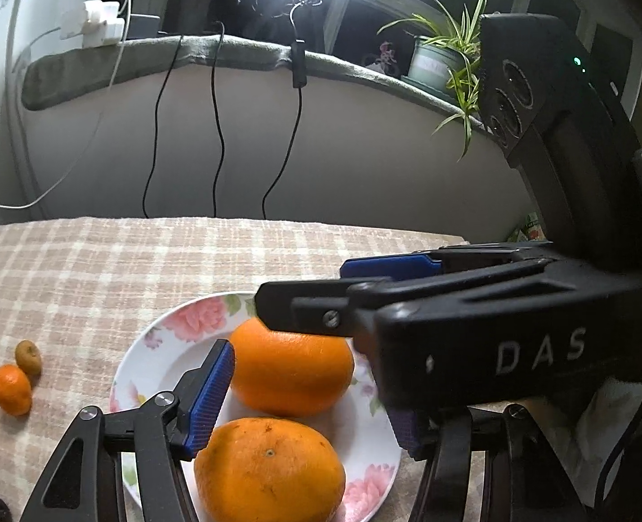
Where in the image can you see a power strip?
[93, 19]

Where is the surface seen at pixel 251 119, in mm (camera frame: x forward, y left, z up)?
(343, 94, 199)

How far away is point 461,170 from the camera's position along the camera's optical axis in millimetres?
489

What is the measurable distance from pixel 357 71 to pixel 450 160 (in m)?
0.251

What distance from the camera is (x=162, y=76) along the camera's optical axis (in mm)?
261

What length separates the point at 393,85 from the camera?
1.154 feet

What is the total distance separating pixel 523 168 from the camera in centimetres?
9.6

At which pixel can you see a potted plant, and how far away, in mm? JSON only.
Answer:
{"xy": [435, 59], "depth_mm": 377}

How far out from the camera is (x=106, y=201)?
354 mm

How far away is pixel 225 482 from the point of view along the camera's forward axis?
0.082 meters

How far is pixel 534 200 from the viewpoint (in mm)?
96

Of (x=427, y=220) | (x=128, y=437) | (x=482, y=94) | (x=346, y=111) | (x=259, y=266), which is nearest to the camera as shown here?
(x=128, y=437)

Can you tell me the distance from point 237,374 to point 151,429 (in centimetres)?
8.1

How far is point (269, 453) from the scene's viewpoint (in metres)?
0.097

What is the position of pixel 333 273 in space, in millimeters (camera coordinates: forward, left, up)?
(286, -13, -13)

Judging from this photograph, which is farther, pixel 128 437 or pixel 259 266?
pixel 259 266

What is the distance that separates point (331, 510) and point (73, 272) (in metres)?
0.277

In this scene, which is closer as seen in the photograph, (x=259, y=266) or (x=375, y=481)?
(x=375, y=481)

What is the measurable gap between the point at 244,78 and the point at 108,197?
11.47 inches
